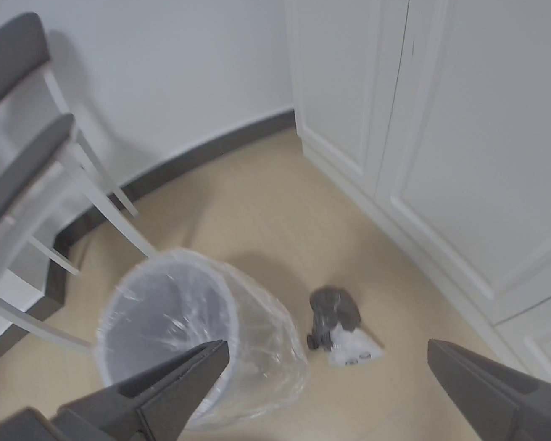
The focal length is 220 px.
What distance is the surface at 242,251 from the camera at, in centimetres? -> 60.5 cm
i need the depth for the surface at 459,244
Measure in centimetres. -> 30.5 cm
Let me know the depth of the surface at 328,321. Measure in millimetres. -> 328 mm
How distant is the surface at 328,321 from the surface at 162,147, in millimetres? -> 818 mm
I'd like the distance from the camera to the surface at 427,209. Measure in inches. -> 13.9 in
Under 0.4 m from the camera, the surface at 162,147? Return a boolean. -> False
